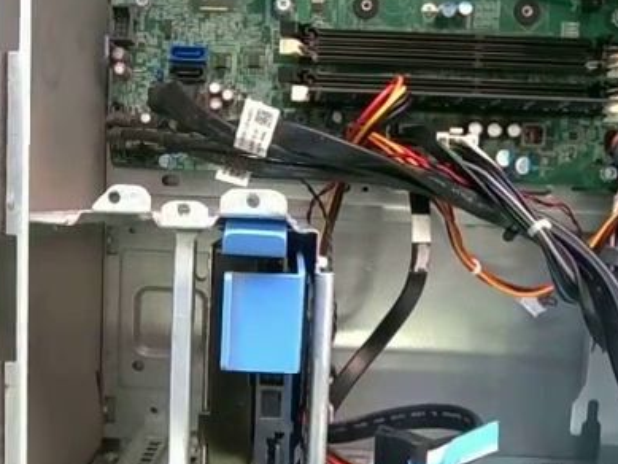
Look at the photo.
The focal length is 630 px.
- 3D distance between the cage walls seen at (178, 388) and the point at (385, 423): 7.9cm
- more remote of the cage walls seen at (178, 388) and the point at (385, 423): The point at (385, 423)
- depth to the point at (100, 275): 30.7cm
- deeper object, the point at (451, 129) vs the point at (261, 110): The point at (451, 129)
- camera depth of the point at (220, 444): 17.0cm
